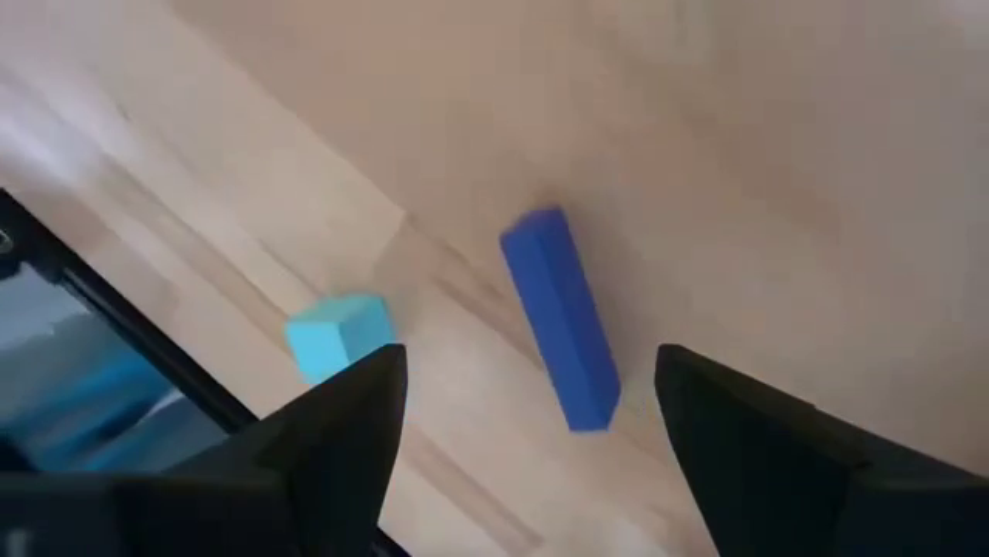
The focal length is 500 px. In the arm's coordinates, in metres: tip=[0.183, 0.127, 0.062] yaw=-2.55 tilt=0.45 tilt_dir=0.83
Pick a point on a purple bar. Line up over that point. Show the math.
Purple bar: at (560, 316)
Going straight down, the gripper lands at: (617, 243)
Gap right in the picture ≈ -0.009 m
Gap up in the picture ≈ -0.015 m
Picture right, in the arm's axes = (cos(yaw), sin(yaw)) = (cos(-2.55), sin(-2.55)) = (-0.830, -0.558)
Picture up, in the arm's axes = (-sin(yaw), cos(yaw)) = (0.558, -0.830)
Move = gap right · picture right + gap up · picture up = -0.009 · (-0.830, -0.558) + (-0.015) · (0.558, -0.830) = (-0.001, 0.017) m
Target = tip + move = (0.183, 0.127) + (-0.001, 0.017) = (0.182, 0.144) m
Distance to move = √((-0.001)² + 0.017²) = 0.017 m
Lined up already (within 0.02 m)? 0.017 < 0.02, so yes
